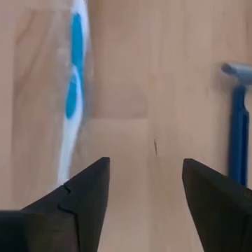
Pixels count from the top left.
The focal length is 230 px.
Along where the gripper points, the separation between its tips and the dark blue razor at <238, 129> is 4.5 centimetres.
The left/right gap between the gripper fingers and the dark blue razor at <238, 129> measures 6.2 centimetres right.
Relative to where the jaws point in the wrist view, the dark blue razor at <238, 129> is 0.1 centimetres up.
